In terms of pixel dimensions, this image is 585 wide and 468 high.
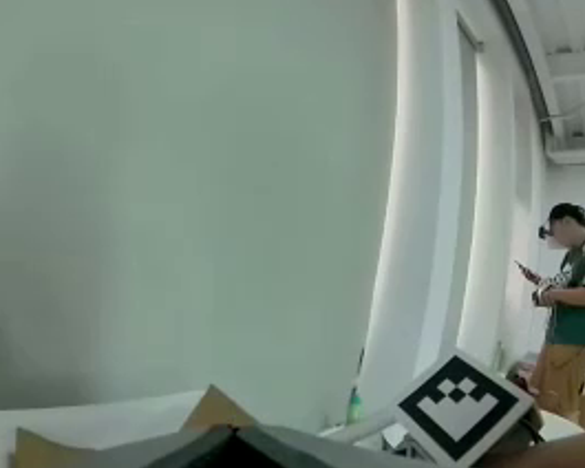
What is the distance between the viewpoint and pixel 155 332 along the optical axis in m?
0.61

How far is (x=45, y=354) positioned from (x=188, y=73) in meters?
0.62

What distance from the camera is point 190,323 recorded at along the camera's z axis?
0.67 metres

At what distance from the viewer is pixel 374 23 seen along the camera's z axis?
1.22 m

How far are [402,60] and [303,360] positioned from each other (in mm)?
1131

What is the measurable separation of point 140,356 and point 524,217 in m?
2.88

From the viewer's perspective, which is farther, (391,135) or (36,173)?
(391,135)

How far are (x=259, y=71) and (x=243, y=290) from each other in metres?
0.55

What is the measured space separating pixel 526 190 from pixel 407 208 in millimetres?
2052

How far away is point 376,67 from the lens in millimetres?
1211

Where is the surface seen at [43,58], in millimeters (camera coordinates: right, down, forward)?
(-404, -311, 438)

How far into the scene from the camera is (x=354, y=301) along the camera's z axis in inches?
44.32

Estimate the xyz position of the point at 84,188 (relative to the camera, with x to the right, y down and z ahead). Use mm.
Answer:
(-352, -85, 503)

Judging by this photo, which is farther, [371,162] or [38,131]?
[371,162]

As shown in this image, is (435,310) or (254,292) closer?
(254,292)

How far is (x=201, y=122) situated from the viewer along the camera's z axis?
0.68m

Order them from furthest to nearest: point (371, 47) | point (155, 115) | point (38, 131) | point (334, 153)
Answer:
point (371, 47) > point (334, 153) > point (155, 115) > point (38, 131)

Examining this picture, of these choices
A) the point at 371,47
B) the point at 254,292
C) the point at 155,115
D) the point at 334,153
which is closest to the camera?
the point at 155,115

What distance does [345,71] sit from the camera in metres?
1.07

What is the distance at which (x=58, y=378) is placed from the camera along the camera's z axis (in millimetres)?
458

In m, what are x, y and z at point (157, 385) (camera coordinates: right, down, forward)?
(-0.273, 0.313, 0.605)

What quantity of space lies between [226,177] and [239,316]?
32.8 centimetres

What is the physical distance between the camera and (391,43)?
4.189 ft
